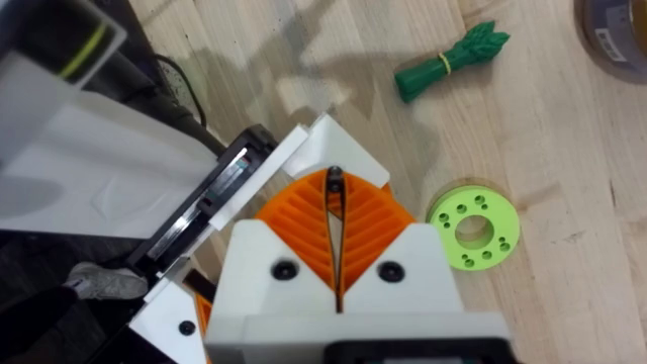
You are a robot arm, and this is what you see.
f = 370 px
<question>I want to know how far point (262, 175) is from the camera. Report lengths in inches. Answer in JSON.</question>
<answer>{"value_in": 7.7}</answer>
<question>I want to know how far the screw at (333, 180) is from the camera. Report lengths in inches. Answer in JSON.</question>
<answer>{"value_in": 7.4}</answer>
<question>I want to know how far the vegetable at (450, 63) is from the camera. Report lengths in inches. Answer in JSON.</question>
<answer>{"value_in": 13.1}</answer>
<question>I want to know how far point (462, 110) is from the camera. Report lengths in inches. Answer in JSON.</question>
<answer>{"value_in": 14.2}</answer>
<question>I want to know how far point (43, 220) is from the camera. Report lengths in inches. Answer in JSON.</question>
<answer>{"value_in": 5.4}</answer>
<question>I want to know how far point (69, 183) is from the camera. Report lengths in inches. Answer in JSON.</question>
<answer>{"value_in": 5.3}</answer>
